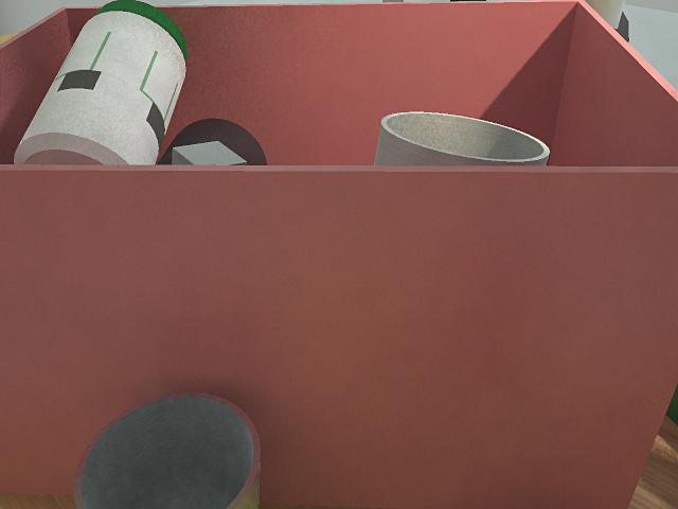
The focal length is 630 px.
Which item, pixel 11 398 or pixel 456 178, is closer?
pixel 456 178

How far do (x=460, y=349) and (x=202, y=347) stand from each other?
0.12 m

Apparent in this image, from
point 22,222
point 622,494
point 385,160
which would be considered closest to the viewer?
point 22,222

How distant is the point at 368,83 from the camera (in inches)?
19.06

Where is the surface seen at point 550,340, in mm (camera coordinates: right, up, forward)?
(96, -39, 286)

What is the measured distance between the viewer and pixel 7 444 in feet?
1.17

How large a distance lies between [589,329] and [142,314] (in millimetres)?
203

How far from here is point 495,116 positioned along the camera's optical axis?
1.617 feet

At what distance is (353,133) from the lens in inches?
20.03

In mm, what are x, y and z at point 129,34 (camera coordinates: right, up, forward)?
(-126, 132, 379)

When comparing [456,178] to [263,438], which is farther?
[263,438]

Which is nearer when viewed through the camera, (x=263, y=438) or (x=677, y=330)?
(x=677, y=330)

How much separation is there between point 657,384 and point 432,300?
11.8 centimetres

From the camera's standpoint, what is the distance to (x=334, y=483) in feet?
1.17

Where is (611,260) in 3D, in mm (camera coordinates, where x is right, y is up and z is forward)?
(112, -2, 259)

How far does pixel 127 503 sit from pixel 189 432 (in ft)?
0.14

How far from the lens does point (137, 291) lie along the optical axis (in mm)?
285

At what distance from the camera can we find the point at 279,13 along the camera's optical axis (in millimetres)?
458

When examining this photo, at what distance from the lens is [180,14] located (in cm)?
46.3

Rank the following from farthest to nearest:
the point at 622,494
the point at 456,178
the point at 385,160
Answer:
the point at 622,494 → the point at 385,160 → the point at 456,178

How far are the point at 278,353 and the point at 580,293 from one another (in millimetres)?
139

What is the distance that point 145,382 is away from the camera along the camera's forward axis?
1.047 ft

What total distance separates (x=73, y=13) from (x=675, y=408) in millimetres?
503
